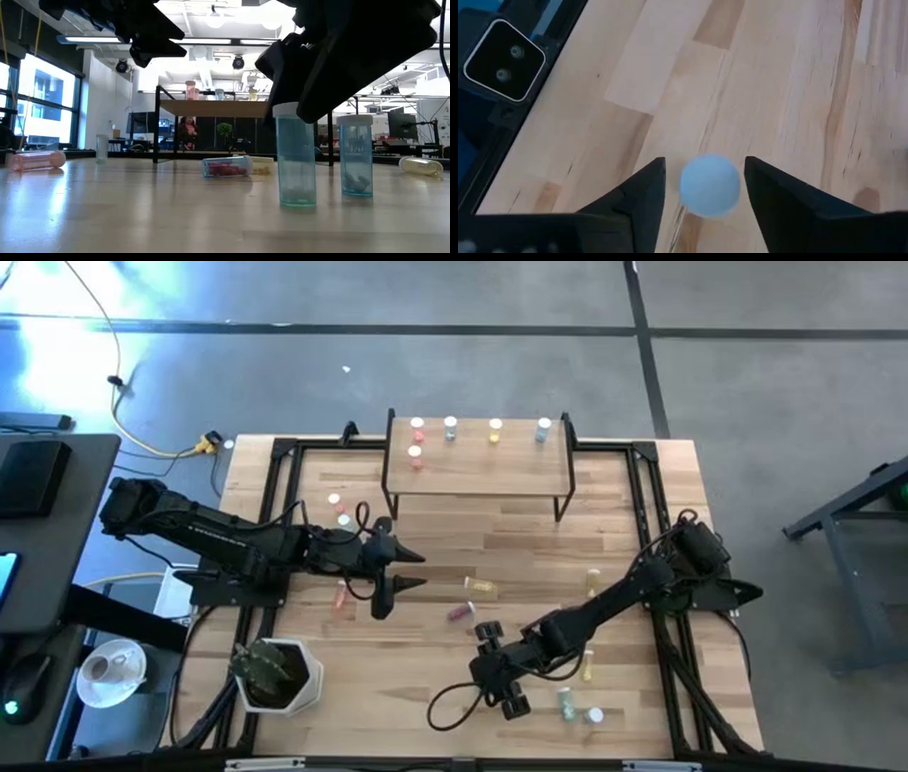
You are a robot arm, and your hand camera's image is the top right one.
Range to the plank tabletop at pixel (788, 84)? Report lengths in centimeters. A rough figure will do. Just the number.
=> 17
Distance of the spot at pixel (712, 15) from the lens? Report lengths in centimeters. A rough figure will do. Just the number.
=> 19
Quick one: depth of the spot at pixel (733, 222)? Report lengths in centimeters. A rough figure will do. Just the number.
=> 15
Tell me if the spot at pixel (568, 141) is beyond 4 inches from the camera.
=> yep
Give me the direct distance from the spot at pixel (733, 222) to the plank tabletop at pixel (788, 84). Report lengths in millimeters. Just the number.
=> 108
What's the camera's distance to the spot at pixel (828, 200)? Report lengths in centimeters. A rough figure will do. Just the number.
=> 6
